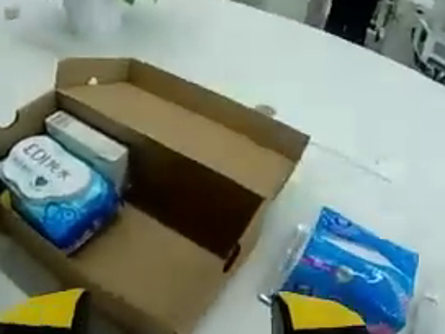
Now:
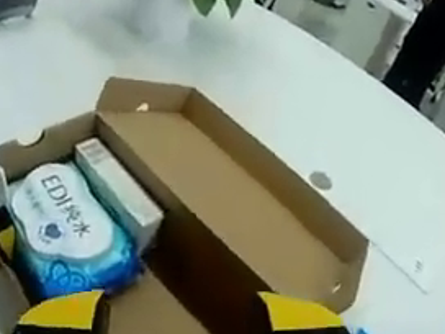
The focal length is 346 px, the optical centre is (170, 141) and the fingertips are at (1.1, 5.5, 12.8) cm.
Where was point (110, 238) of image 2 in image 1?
[88, 176]
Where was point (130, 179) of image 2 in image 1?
[94, 131]
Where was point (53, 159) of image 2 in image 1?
[29, 134]
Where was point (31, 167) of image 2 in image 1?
[13, 143]
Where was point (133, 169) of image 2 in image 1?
[95, 124]
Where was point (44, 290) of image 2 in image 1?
[44, 228]
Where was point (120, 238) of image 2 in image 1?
[97, 176]
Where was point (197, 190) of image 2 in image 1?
[150, 126]
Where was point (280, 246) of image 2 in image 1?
[236, 157]
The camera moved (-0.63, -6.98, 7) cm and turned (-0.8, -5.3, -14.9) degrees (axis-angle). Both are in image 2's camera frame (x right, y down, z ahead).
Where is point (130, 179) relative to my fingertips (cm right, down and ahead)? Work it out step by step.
Same point in image 1: (94, 131)
Lens distortion: small
Without the rotation = (94, 131) rotated by (0.8, 5.3, 14.9) degrees = (132, 112)
Parallax in y = 112 - 179 = -67 px
Pixels from centre = 112 - 141 = -29 px
Depth = (focal length * move down - pixels from centre * move ahead) / parallax = (346 * (-6.98) - (-29) * 7) / (-67) = (-2415.08 - (-203)) / (-67) = -2212.08 / (-67) = 33.0 cm
Right of the camera = (x - centre x) * depth / focal length = (130 - 170) * 33.0 / 346 = -3.8 cm
Down from the camera = (y - centre y) * depth / focal length = (179 - 141) * 33.0 / 346 = 3.6 cm
Offset = (right, down, depth) - fingertips = (-3.8, 3.6, 33.0) - (1.1, 5.5, 12.8) = (-4.9, -1.9, 20.2) cm
Would closing now pinch that exact spot? no
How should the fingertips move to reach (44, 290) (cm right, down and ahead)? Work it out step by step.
Same point in image 1: (44, 228)
Lens distortion: too large to triangulate
Depth by eye ~ 24.3 cm
Right of the camera ~ -10.0 cm
Down from the camera ~ 11.8 cm
Offset = (right, down, depth) - fingertips = (-10.0, 11.8, 24.3) - (1.1, 5.5, 12.8) = (-11.1, 6.3, 11.5) cm
Would closing now pinch that exact spot? no
